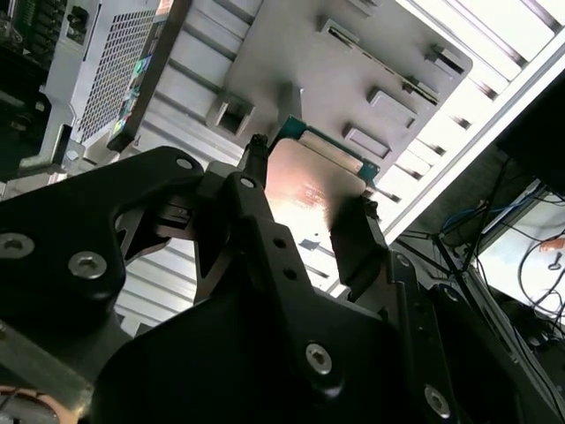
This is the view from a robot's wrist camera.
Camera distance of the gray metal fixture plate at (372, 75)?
Around 14.5 in

